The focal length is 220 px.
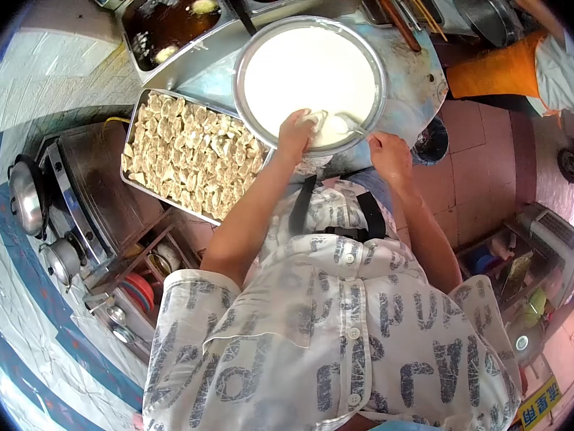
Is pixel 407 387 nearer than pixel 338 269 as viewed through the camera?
Yes

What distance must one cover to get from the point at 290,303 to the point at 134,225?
1.195m

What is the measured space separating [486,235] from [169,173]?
2273mm

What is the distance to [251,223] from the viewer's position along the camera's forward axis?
1.207 feet

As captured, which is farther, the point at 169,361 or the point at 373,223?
the point at 373,223

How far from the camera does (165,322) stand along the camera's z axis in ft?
0.765

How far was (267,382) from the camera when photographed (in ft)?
0.540

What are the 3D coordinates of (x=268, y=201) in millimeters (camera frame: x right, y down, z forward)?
(-33, -25, 399)

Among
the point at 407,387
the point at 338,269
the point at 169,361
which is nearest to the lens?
the point at 407,387

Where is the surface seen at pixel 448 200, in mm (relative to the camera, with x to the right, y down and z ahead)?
(1192, -124, 1309)

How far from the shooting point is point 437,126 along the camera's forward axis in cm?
94.8

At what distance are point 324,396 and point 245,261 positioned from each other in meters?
0.259

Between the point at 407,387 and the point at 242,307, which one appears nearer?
the point at 407,387

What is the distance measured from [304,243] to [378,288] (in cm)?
12.6

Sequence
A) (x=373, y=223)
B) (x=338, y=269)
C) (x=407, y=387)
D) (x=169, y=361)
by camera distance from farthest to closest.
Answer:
1. (x=373, y=223)
2. (x=338, y=269)
3. (x=169, y=361)
4. (x=407, y=387)

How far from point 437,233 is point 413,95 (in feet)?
1.481

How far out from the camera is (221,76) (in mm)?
516

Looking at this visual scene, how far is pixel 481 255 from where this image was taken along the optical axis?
137.3 centimetres

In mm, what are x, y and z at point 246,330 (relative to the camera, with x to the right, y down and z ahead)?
(-39, 109, 188)

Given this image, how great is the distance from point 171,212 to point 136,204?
34.3 cm

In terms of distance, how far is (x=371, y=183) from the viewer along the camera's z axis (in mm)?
575

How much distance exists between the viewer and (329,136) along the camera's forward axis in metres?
0.515

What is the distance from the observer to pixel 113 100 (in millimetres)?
643
